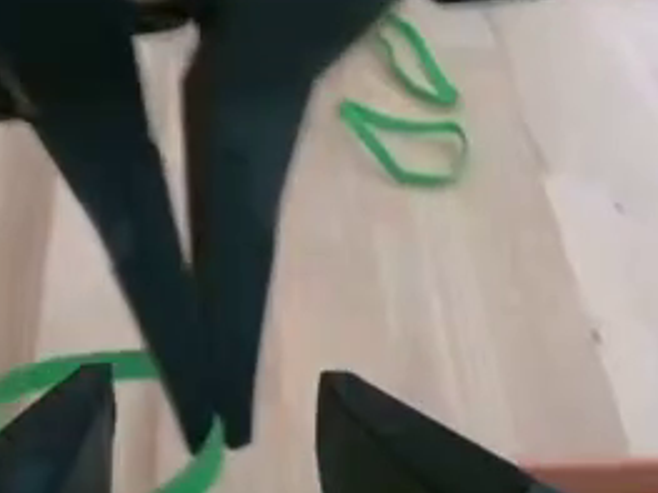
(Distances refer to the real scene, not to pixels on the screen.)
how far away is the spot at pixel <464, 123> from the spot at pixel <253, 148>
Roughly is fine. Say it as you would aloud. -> Thirty-two centimetres.
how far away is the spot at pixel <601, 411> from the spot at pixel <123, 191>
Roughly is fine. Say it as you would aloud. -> Twenty-eight centimetres.
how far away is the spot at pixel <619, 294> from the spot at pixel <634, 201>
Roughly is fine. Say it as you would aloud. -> Six centimetres.
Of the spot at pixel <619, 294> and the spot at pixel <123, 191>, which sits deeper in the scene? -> The spot at pixel <619, 294>.
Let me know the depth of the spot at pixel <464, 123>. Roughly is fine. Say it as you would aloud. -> Forty-four centimetres.
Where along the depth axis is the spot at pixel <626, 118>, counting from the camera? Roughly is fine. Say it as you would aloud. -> Forty-eight centimetres.
